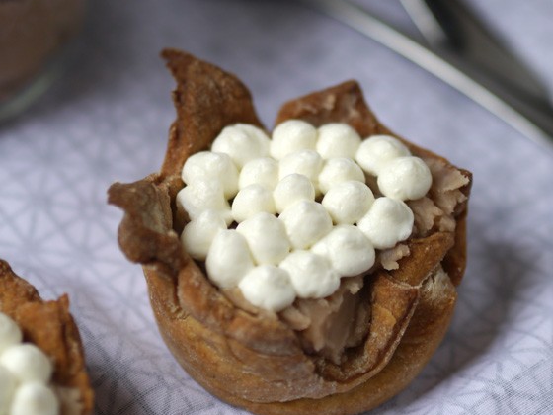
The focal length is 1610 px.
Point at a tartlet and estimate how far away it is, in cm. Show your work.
Location: (260, 335)
Edges: (165, 160), (414, 376)
Span in the image = sqrt((414 - 165)**2 + (376 - 160)**2) = 330 px
True span ~ 6.3 cm
Depth = focal length * true span / span in the image = 1610 * 6.3 / 330 = 30.7 cm
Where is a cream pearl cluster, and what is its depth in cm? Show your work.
Location: (295, 207)
Edges: (183, 231), (430, 182)
Span in the image = sqrt((430 - 183)**2 + (231 - 182)**2) = 252 px
True span ~ 4.9 cm
Depth = focal length * true span / span in the image = 1610 * 4.9 / 252 = 31.3 cm
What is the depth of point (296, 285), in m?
0.299
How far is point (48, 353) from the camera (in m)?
0.294
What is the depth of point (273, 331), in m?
0.294
